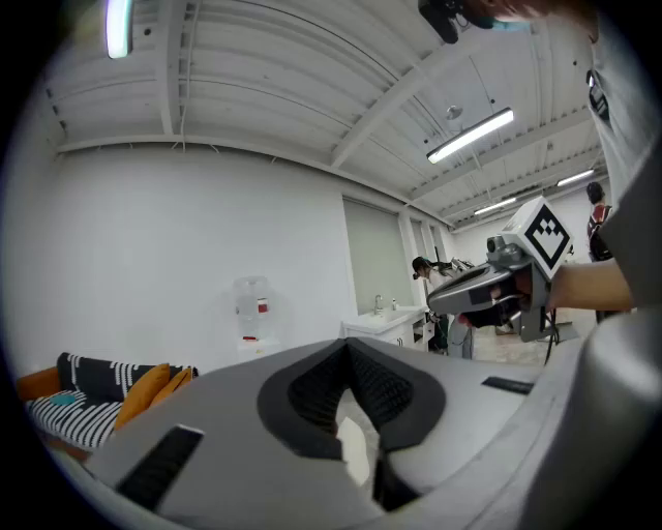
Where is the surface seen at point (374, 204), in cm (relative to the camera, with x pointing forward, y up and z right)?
(266.6, 101.0, 64.8)

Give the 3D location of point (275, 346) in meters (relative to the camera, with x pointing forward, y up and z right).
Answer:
(0.958, -0.594, -0.437)

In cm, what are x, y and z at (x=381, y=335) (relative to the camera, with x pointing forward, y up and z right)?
(128.1, -66.9, 37.6)

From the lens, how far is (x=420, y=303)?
271.1 cm

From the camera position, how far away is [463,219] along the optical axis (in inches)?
166.95

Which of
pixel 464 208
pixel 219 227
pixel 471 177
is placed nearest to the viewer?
pixel 219 227

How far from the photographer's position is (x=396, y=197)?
2639 millimetres

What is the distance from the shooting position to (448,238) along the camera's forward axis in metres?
4.291

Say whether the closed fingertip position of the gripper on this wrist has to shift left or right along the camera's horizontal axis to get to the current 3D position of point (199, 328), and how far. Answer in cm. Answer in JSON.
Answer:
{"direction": "left", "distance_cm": 109.8}

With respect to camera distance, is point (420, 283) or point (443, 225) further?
point (443, 225)

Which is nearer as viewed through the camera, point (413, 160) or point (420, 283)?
point (413, 160)

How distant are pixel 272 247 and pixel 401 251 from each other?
237.9 cm

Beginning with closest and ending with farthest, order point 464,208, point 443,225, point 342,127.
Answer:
point 342,127 < point 464,208 < point 443,225

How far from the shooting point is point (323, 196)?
1885 millimetres

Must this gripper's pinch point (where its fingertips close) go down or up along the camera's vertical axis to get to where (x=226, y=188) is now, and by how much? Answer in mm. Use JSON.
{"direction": "up", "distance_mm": 752}

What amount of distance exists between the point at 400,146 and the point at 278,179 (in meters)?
1.629

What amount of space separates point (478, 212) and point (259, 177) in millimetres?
4980

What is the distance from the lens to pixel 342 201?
7.391 feet

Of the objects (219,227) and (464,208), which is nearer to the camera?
(219,227)

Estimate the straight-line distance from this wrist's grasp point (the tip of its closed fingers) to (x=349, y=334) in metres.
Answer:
1.631

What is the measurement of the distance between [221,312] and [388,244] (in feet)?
8.300

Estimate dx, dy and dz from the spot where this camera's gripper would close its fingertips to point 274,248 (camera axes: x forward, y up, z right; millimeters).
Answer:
(1307, 166, -617)

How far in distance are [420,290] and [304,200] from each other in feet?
8.422

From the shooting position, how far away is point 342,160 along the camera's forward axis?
1751mm

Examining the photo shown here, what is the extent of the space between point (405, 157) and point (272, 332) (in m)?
2.686

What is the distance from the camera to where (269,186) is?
4.930ft

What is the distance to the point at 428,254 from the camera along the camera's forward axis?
3.550m
